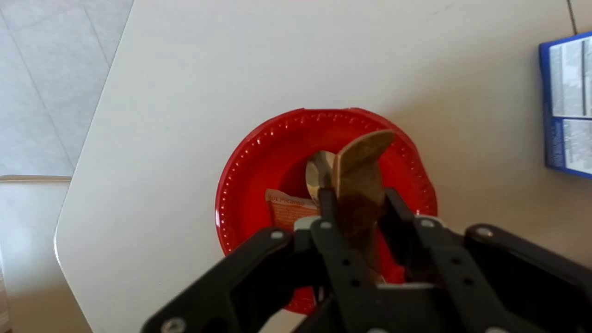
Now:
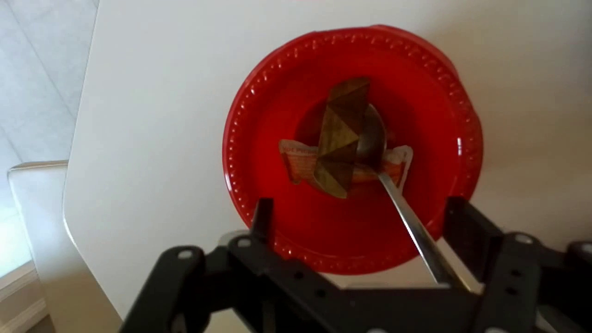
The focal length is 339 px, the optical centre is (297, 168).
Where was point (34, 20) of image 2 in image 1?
[25, 28]
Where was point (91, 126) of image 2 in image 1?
[93, 162]
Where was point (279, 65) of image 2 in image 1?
[271, 133]
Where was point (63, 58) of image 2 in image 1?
[51, 68]
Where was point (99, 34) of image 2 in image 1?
[110, 84]
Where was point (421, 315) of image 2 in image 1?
on the gripper
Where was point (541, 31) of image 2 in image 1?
[489, 116]
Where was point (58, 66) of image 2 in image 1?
[45, 75]
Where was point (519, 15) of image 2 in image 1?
[472, 102]
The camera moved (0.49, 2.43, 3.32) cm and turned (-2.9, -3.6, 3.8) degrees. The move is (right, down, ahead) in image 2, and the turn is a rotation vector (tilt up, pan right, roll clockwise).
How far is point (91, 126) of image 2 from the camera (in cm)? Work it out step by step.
In image 1: (93, 162)
Lens distortion: small
Without the rotation = (93, 162) rotated by (2.9, 3.6, -3.8) degrees = (120, 158)
Disparity in y = 158 - 126 = 32 px
Pixels from centre = 158 - 168 = -10 px
Depth = (focal length * move down - pixels from centre * move ahead) / disparity = (339 * 2.43 - (-10) * 3.32) / 32 = (823.77 - (-33.2)) / 32 = 856.97 / 32 = 26.8 cm
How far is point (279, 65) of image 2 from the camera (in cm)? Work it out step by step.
In image 1: (271, 133)
Lens distortion: small
Without the rotation = (271, 133) rotated by (2.9, 3.6, -3.8) degrees = (289, 117)
Disparity in y = 117 - 65 = 52 px
Pixels from centre = 117 - 168 = -51 px
Depth = (focal length * move down - pixels from centre * move ahead) / disparity = (339 * 2.43 - (-51) * 3.32) / 52 = (823.77 - (-169.32)) / 52 = 993.09 / 52 = 19.1 cm
